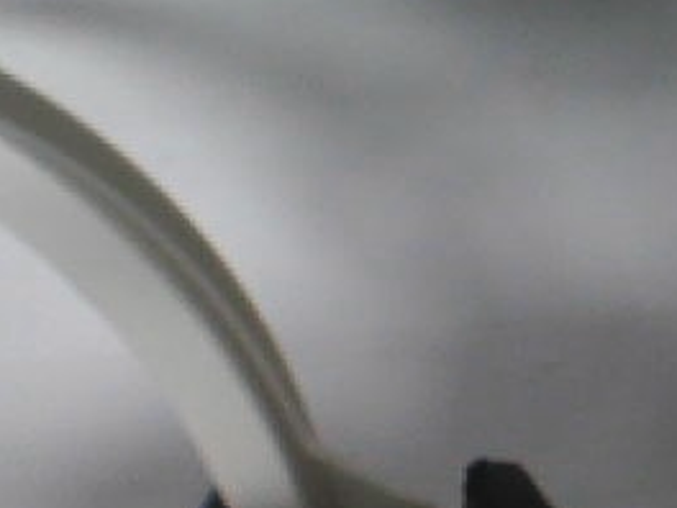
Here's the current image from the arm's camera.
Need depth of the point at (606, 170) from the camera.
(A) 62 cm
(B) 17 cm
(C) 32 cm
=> B
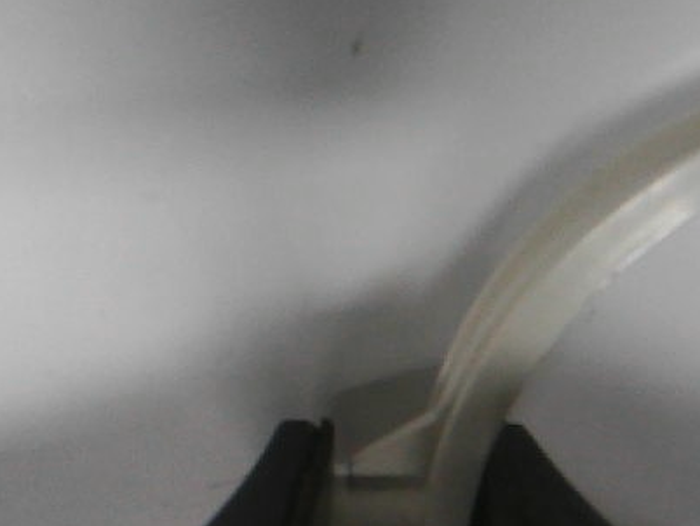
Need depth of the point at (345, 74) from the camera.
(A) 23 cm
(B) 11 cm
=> B
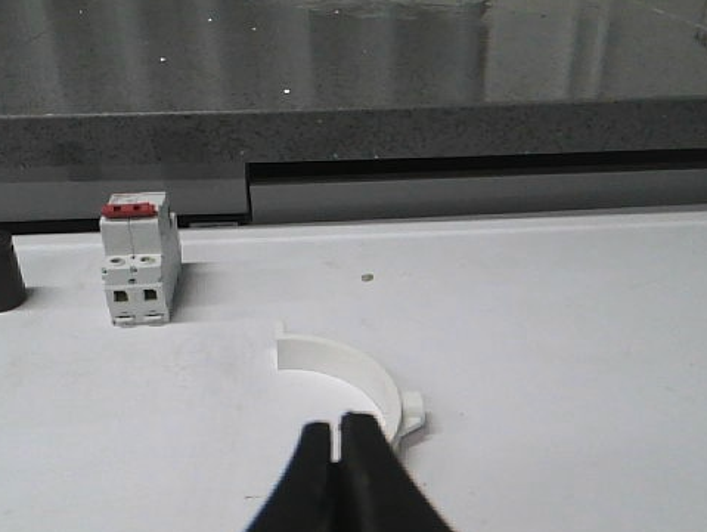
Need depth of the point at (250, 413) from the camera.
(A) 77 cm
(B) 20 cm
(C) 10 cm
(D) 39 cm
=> D
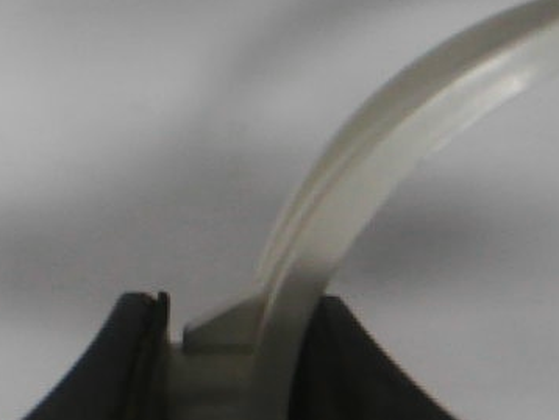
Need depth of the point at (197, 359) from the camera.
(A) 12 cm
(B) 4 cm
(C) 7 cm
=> A
